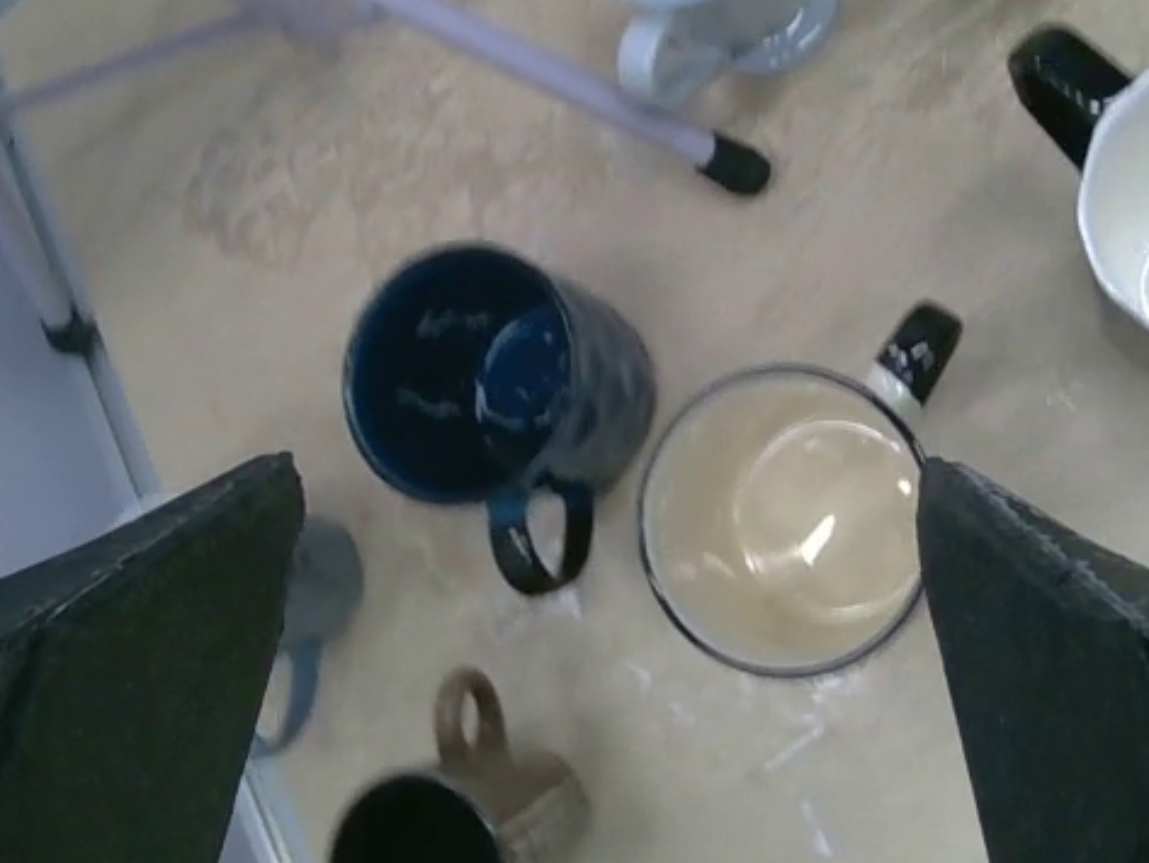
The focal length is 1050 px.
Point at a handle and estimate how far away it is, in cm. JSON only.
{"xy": [1067, 79], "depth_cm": 28.6}
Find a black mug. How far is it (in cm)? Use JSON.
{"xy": [501, 373], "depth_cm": 42.6}
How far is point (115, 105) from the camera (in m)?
0.543
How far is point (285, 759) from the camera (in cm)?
44.2
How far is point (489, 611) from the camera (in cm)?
42.1
